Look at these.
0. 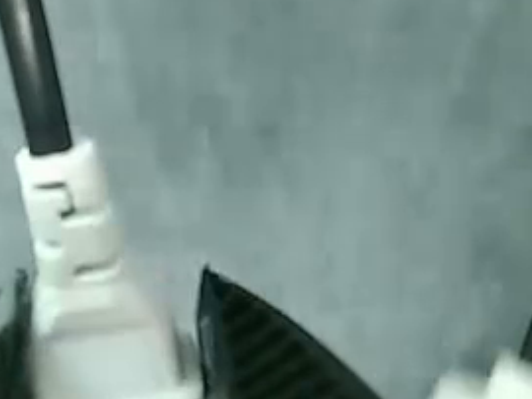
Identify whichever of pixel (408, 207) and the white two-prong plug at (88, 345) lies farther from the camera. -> Pixel (408, 207)
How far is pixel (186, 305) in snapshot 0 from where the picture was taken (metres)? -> Around 0.188m
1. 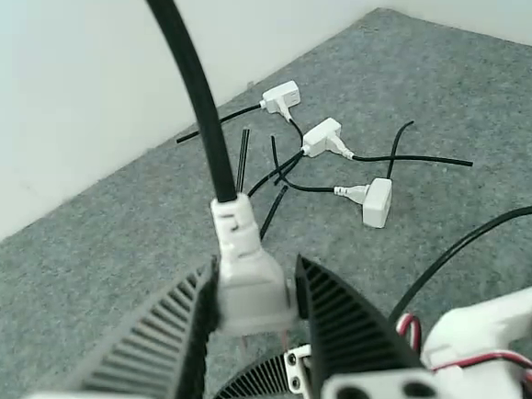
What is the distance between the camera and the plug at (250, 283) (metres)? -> Around 0.116m
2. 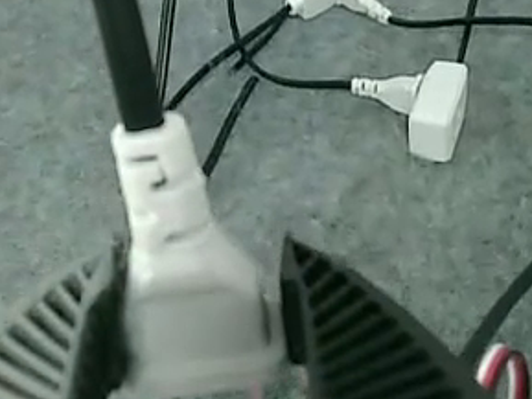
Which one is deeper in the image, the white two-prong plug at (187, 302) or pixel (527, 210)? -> Pixel (527, 210)
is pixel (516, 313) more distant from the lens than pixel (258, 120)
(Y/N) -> N
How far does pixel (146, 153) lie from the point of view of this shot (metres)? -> Around 0.111m
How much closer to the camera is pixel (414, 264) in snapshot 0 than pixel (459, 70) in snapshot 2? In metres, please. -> 0.237m
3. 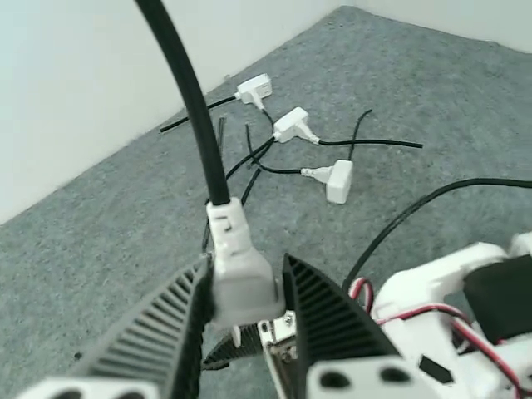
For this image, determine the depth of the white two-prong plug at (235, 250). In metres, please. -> Around 0.114m
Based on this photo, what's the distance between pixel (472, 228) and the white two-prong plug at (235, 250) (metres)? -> Around 0.363m
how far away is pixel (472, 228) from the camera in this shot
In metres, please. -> Around 0.396m
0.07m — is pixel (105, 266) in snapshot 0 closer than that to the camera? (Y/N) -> N
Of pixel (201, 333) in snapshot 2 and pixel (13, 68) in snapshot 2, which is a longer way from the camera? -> Pixel (13, 68) in snapshot 2
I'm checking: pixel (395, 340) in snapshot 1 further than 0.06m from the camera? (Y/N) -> Y
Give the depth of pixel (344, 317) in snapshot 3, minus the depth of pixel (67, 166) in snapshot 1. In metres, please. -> -0.427m
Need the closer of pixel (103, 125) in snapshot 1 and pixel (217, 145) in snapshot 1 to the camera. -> Pixel (217, 145) in snapshot 1
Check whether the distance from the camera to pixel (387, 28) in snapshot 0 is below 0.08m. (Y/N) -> N
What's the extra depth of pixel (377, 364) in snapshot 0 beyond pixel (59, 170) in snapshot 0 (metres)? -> Around 0.091m
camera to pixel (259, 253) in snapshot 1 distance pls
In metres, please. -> Around 0.117m
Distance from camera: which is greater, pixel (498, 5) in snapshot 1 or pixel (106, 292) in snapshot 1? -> Pixel (498, 5) in snapshot 1
